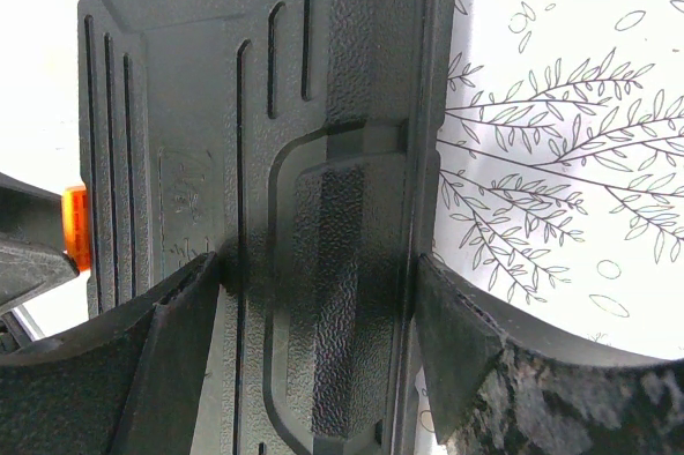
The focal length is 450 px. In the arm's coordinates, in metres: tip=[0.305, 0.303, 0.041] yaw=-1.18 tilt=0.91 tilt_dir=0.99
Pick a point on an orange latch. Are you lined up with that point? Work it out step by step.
Orange latch: pixel (76, 230)
Spot straight below the gripper: (316, 263)
Offset right in the image ≈ -0.115 m
Offset up in the image ≈ 0.001 m
Image right, in the arm's axes = (cos(yaw), sin(yaw)) = (cos(-1.18), sin(-1.18)) = (0.381, -0.925)
Image up, in the arm's axes = (-sin(yaw), cos(yaw)) = (0.925, 0.381)
Move = offset right × image right + offset up × image up = -0.115 × (0.381, -0.925) + 0.001 × (0.925, 0.381) = (-0.043, 0.107) m
Target = tip + move = (0.305, 0.303) + (-0.043, 0.107) = (0.262, 0.410) m
Distance to move = √((-0.043)² + 0.107²) = 0.115 m
Lined up (within 0.02 m)? 0.115 ≥ 0.02, so no
